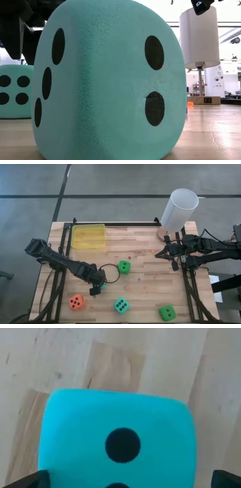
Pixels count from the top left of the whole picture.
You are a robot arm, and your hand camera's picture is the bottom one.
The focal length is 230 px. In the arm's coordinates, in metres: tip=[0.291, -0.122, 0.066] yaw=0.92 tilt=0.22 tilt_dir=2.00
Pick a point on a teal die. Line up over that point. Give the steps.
Teal die: at (118, 475)
Spot straight below the gripper: (132, 478)
Gap right in the image ≈ -0.008 m
Gap up in the image ≈ 0.002 m
Image right, in the arm's axes = (cos(yaw), sin(yaw)) = (cos(0.92), sin(0.92)) = (0.606, 0.796)
Image up, in the arm's axes = (-sin(yaw), cos(yaw)) = (-0.796, 0.606)
Move = gap right × image right + gap up × image up = -0.008 × (0.606, 0.796) + 0.002 × (-0.796, 0.606) = (-0.006, -0.005) m
Goal = tip + move = (0.291, -0.122) + (-0.006, -0.005) = (0.285, -0.127) m
Length of the move = √((-0.006)² + (-0.005)²) = 0.008 m
Lined up to begin with (within 0.02 m)? 0.008 < 0.02, so yes
